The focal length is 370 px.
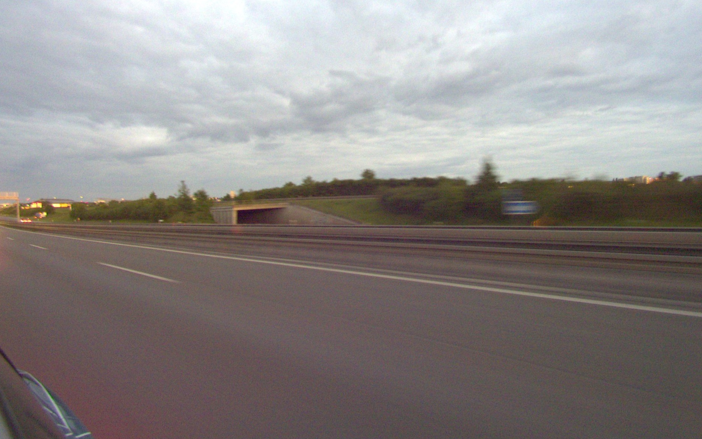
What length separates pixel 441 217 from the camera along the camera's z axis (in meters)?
58.0

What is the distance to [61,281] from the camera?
9.75m

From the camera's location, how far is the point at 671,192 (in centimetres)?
3561

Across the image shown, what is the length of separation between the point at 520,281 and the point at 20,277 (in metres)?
13.4

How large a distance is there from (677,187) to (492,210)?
18609 mm

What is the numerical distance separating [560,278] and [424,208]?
165 ft

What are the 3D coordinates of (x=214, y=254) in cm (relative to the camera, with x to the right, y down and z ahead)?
(-634, 156, 1724)

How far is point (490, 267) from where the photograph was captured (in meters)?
10.6

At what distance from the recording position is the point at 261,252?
55.8 feet

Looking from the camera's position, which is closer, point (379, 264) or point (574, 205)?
point (379, 264)

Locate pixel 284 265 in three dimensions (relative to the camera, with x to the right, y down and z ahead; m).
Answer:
(-2.21, 1.48, 12.40)

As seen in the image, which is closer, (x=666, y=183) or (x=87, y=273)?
(x=87, y=273)

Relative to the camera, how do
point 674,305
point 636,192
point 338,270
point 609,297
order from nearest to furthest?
1. point 674,305
2. point 609,297
3. point 338,270
4. point 636,192

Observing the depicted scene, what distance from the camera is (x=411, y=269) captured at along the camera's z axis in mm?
10835

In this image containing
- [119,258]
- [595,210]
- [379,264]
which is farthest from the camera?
[595,210]

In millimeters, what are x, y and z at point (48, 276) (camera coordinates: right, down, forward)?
(-8709, 1583, 10661)

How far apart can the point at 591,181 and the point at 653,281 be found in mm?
43469

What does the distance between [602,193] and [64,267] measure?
46.1 metres

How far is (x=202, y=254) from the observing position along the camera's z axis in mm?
17541

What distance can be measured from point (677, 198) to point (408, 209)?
3588cm

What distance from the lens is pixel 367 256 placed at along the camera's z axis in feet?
47.5

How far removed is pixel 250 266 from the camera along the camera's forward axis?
1215cm

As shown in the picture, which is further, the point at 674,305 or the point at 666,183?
the point at 666,183
